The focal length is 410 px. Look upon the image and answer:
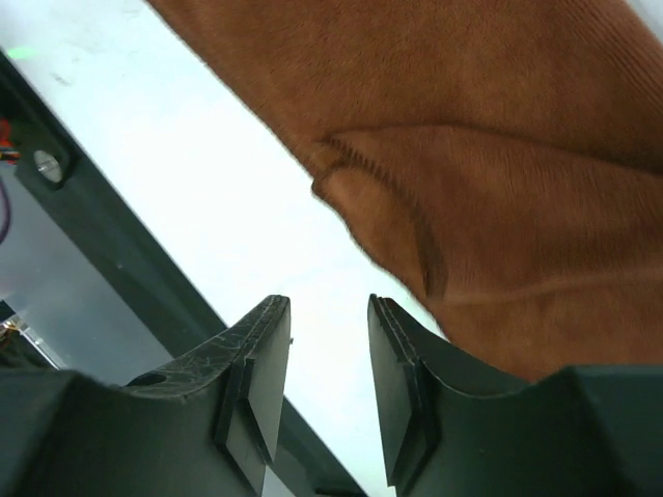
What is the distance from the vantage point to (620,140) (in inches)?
5.81

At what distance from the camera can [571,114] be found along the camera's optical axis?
151 millimetres

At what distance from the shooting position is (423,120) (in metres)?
0.179

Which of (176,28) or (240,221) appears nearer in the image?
(176,28)

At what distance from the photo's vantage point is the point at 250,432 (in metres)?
0.082

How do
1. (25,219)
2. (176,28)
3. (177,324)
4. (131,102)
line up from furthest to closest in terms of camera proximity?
1. (25,219)
2. (177,324)
3. (131,102)
4. (176,28)

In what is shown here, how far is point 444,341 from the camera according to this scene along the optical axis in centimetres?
9.6

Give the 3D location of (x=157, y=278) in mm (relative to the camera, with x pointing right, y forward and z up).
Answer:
(-164, 382, -28)

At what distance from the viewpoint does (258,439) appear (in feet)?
0.298

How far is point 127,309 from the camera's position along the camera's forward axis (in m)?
0.454

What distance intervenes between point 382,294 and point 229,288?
0.455 feet

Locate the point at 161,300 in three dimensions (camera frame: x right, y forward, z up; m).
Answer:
(-0.168, 0.402, -0.051)

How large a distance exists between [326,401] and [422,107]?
0.265 meters

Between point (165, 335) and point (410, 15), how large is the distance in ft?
1.303

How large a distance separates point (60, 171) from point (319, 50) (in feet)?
0.940

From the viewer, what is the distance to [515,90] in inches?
6.17

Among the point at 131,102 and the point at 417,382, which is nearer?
the point at 417,382

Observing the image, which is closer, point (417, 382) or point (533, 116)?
point (417, 382)

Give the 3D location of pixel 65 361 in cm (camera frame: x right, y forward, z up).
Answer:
(-45.7, 69.4, -19.5)

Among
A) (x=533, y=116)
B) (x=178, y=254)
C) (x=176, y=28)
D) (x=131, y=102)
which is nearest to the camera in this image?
(x=533, y=116)

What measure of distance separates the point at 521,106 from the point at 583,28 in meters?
0.031

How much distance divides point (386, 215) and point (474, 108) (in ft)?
0.212

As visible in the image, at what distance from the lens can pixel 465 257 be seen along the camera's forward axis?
0.537 feet
